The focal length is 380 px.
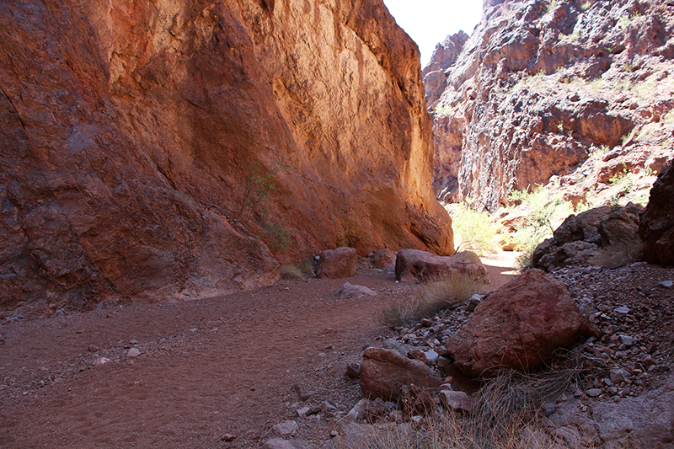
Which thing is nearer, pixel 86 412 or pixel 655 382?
pixel 655 382

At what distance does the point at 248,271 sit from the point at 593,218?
5823 millimetres

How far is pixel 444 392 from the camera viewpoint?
2.49m

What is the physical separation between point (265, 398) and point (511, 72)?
3532 centimetres

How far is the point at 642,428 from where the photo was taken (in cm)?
183

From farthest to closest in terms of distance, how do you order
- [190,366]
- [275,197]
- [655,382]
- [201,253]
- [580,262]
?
1. [275,197]
2. [201,253]
3. [580,262]
4. [190,366]
5. [655,382]

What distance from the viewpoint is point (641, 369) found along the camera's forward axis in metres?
2.23

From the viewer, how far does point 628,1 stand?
25.6 m

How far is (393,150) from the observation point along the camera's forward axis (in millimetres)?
12922

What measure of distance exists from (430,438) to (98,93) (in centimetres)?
669

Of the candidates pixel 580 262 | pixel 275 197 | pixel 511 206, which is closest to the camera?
pixel 580 262

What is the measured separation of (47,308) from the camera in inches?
191

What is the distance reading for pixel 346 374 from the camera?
313cm

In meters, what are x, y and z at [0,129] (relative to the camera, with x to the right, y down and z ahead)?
(-4.36, -1.23, 4.96)

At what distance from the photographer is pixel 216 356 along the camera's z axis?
3.79m

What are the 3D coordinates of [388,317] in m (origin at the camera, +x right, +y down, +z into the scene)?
(0.61, 1.09, 4.52)

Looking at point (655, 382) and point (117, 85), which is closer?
point (655, 382)

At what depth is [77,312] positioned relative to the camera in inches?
199

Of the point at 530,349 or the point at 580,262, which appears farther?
the point at 580,262

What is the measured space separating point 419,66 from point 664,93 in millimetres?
16785

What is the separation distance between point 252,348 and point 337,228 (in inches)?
257

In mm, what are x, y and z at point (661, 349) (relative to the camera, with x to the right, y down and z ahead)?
(1970, 756, 2320)

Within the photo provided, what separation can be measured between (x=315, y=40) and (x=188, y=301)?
330 inches
